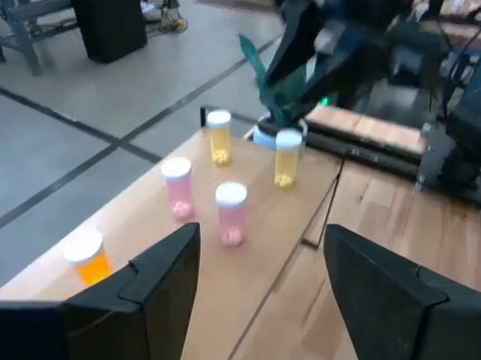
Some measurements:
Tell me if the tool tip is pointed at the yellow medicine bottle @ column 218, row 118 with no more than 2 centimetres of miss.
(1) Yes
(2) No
(2) No
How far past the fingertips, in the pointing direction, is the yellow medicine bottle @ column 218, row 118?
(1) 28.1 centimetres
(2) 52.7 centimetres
(1) 28.1 centimetres
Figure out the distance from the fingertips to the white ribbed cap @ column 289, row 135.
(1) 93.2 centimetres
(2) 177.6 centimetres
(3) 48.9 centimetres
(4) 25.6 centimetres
(4) 25.6 centimetres
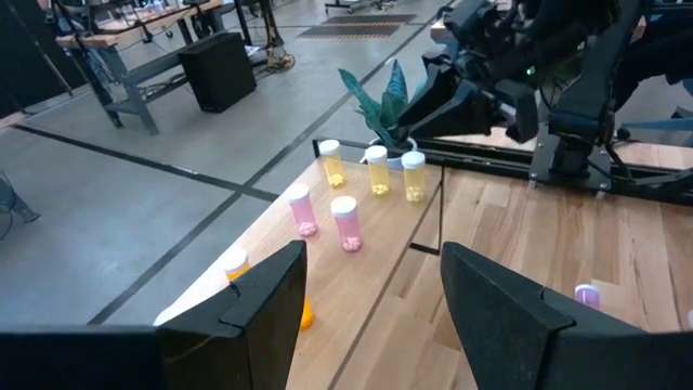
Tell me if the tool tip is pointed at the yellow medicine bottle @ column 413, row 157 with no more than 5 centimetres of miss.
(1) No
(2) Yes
(1) No
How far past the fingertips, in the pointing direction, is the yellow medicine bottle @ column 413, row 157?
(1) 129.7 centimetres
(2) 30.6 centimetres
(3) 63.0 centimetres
(2) 30.6 centimetres
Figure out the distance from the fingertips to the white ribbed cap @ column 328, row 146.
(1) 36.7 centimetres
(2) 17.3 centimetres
(1) 36.7 centimetres
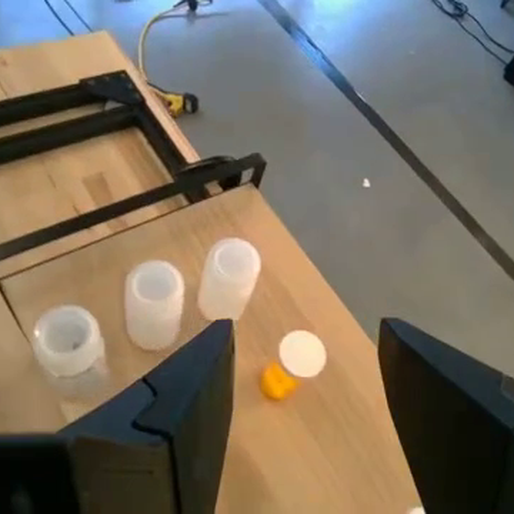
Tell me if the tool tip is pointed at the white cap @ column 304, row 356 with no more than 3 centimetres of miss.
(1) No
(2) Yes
(1) No
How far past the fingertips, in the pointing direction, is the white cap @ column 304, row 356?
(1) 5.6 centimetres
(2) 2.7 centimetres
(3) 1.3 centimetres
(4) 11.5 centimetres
(4) 11.5 centimetres
